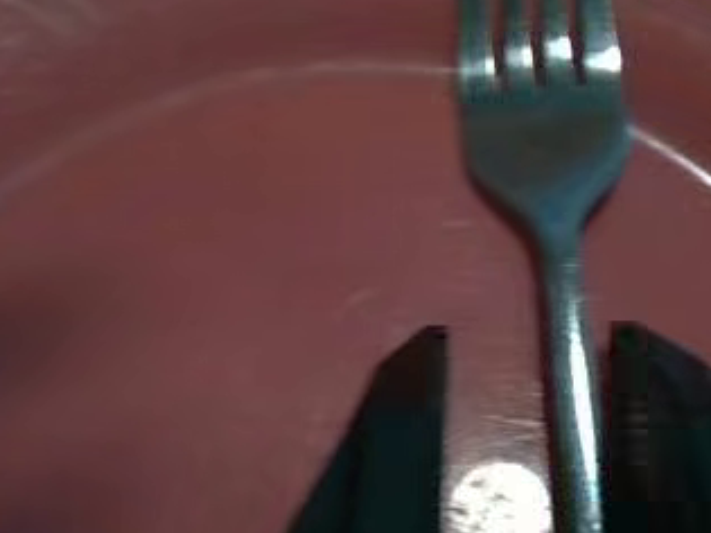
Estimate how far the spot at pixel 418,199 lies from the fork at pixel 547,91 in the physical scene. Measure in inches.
0.9 in
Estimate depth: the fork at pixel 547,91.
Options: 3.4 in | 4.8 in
4.8 in
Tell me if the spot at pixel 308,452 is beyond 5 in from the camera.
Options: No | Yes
No
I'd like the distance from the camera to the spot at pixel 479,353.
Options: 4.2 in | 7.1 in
4.2 in
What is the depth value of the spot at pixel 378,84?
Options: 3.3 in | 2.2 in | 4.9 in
4.9 in
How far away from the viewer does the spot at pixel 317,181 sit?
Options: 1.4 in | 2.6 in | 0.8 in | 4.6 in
4.6 in
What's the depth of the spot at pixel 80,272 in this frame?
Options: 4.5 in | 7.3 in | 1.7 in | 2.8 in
4.5 in
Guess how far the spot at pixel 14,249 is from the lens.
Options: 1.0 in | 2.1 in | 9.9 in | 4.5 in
4.5 in
